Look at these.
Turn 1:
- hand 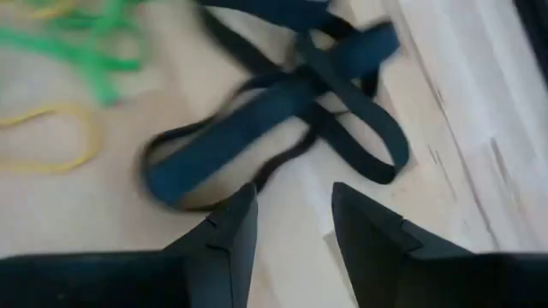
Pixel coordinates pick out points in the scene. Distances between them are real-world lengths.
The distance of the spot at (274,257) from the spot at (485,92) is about 21.7 cm.
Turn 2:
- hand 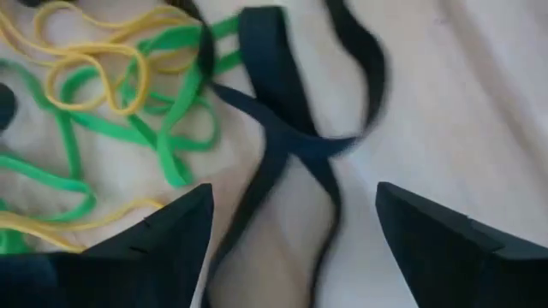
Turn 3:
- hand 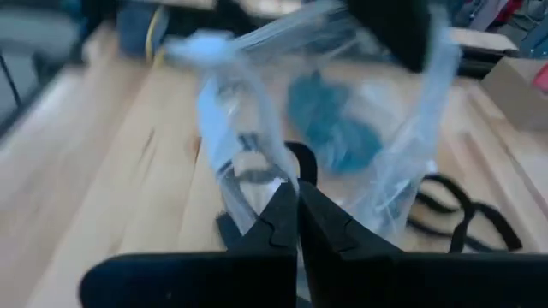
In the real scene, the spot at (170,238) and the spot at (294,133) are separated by 17.0 cm, point to point.
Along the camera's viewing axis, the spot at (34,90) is 31.6 cm out.
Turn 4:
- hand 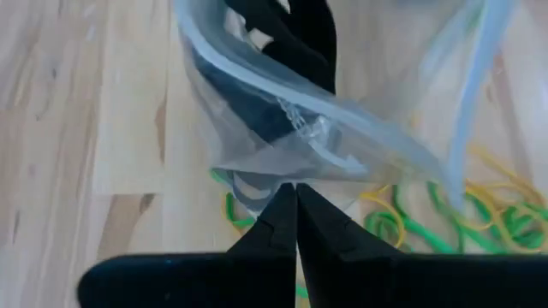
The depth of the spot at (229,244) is 17.8 cm.
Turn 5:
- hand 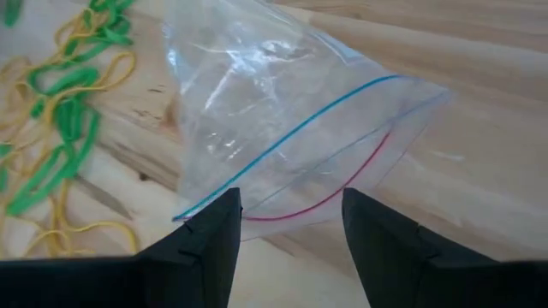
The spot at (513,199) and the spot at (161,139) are 22.4 cm apart.
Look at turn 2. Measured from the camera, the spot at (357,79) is 12.9 cm away.
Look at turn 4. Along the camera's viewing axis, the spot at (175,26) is 21.0 cm out.
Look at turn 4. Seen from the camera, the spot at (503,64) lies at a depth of 23.9 cm.
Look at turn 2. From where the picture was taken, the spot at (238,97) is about 12.0 cm away.
